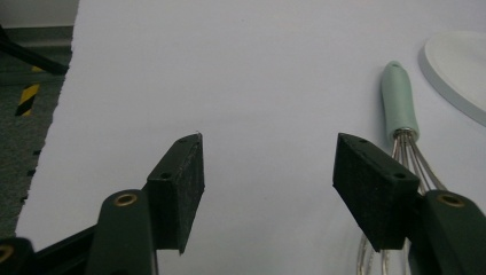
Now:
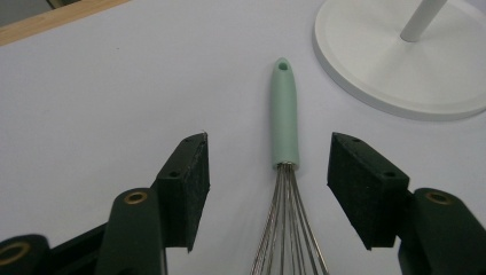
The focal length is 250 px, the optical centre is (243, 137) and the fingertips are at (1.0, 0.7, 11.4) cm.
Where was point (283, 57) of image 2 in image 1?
[395, 61]
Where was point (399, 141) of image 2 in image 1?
out of view
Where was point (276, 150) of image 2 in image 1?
[391, 122]
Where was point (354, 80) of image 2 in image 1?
[464, 95]
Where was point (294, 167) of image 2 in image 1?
[414, 136]
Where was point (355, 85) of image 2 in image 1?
[465, 98]
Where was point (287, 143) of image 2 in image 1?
[404, 114]
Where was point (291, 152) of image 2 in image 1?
[410, 122]
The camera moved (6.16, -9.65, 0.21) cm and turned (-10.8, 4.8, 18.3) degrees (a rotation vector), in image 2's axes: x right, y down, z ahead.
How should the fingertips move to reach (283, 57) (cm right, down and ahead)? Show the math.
In image 1: (395, 61)
Lens distortion: small
Without the rotation = (395, 61) rotated by (10.8, -4.8, -18.3) degrees = (341, -34)
Shift in y = -34 - 57 = -91 px
Pixels from centre = -34 - 137 = -171 px
Depth = (focal length * move down - pixels from centre * move ahead) / shift = (250 * (-9.65) - (-171) * 0.21) / (-91) = (-2412.5 - (-35.91)) / (-91) = -2376.59 / (-91) = 26.1 cm
Right of the camera = (x - centre x) * depth / focal length = (283 - 243) * 26.1 / 250 = 4.2 cm
Down from the camera = (y - centre y) * depth / focal length = (57 - 137) * 26.1 / 250 = -8.4 cm
From the fingertips = (right, down, depth) - fingertips = (4.2, -8.4, 26.1) - (1.0, 0.7, 11.4) = (3.2, -9.1, 14.7) cm
Between the fingers? no
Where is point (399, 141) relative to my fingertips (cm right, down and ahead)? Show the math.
In image 1: out of view, so can't triangulate
Depth by eye ~ 22.1 cm
Right of the camera ~ 14.0 cm
Down from the camera ~ 0.3 cm
From the fingertips = (right, down, depth) - fingertips = (14.0, 0.3, 22.1) - (1.0, 0.7, 11.4) = (13.0, -0.4, 10.7) cm
Between the fingers? no
